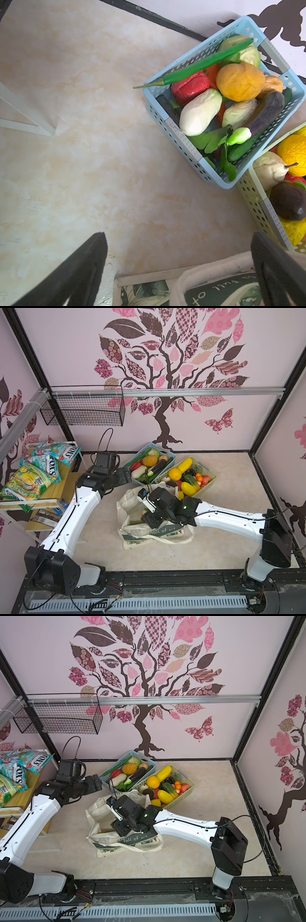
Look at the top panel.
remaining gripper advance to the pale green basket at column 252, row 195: 18.3 centimetres
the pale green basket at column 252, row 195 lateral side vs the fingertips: right
